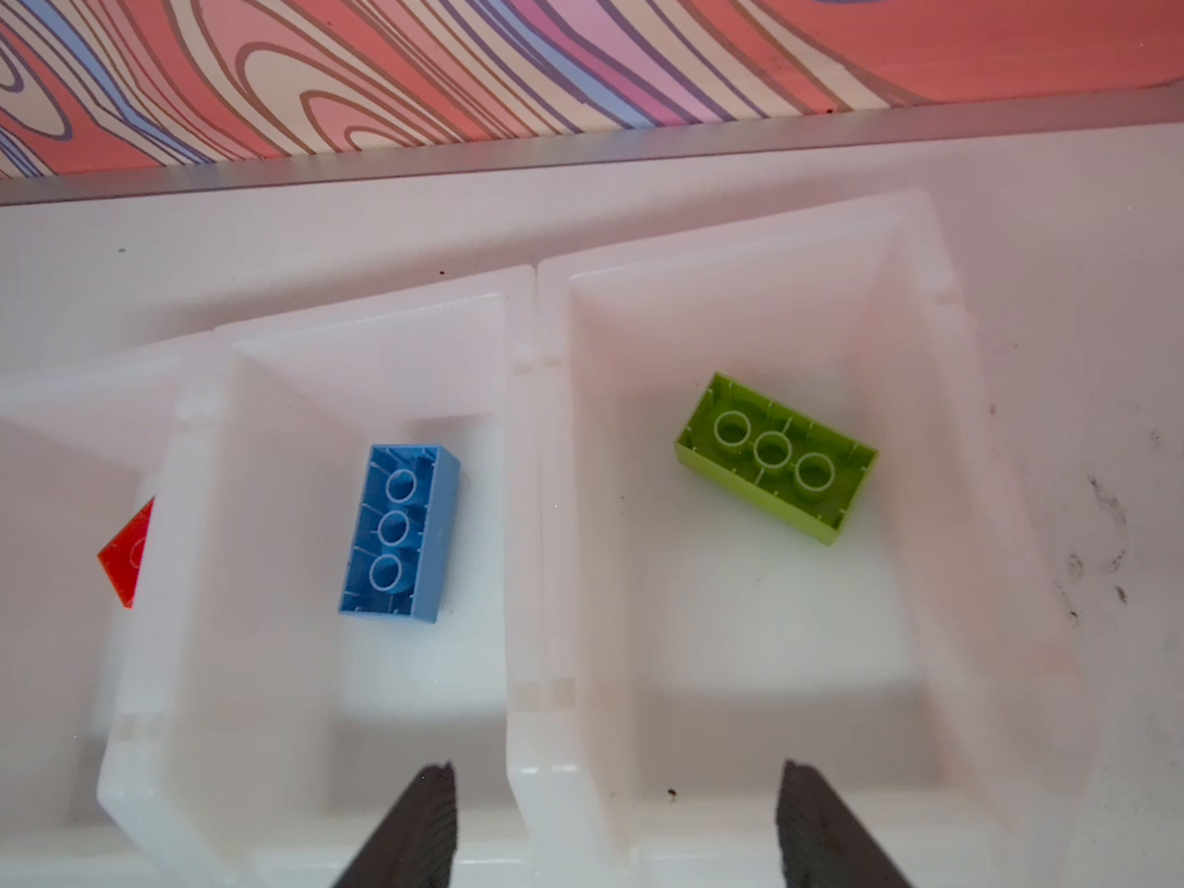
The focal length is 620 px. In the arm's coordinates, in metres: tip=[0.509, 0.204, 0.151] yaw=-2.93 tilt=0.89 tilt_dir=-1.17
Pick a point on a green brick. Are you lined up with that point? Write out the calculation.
Green brick: at (774, 471)
Going straight down, the gripper lands at: (689, 761)
Offset right in the picture ~ 0.037 m
Offset up in the picture ~ 0.088 m
Picture right, in the arm's axes = (cos(yaw), sin(yaw)) = (cos(-2.93), sin(-2.93)) = (-0.978, -0.210)
Picture up, in the arm's axes = (-sin(yaw), cos(yaw)) = (0.210, -0.978)
Move = offset right * picture right + offset up * picture up = 0.037 * (-0.978, -0.210) + 0.088 * (0.210, -0.978) = (-0.018, -0.094) m
Goal = tip + move = (0.509, 0.204) + (-0.018, -0.094) = (0.491, 0.110) m
Length of the move = sqrt((-0.018)**2 + (-0.094)**2) = 0.096 m
Lined up (within 0.02 m)? 0.096 >= 0.02, so no
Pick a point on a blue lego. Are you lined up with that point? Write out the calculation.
Blue lego: at (405, 506)
Going straight down, the gripper lands at: (689, 761)
Offset right in the picture ~ -0.104 m
Offset up in the picture ~ 0.087 m
Picture right, in the arm's axes = (cos(yaw), sin(yaw)) = (cos(-2.93), sin(-2.93)) = (-0.978, -0.210)
Picture up, in the arm's axes = (-sin(yaw), cos(yaw)) = (0.210, -0.978)
Move = offset right * picture right + offset up * picture up = -0.104 * (-0.978, -0.210) + 0.087 * (0.210, -0.978) = (0.120, -0.063) m
Goal = tip + move = (0.509, 0.204) + (0.120, -0.063) = (0.629, 0.141) m
Length of the move = sqrt(0.120**2 + (-0.063)**2) = 0.136 m
Lined up (within 0.02 m)? 0.136 >= 0.02, so no
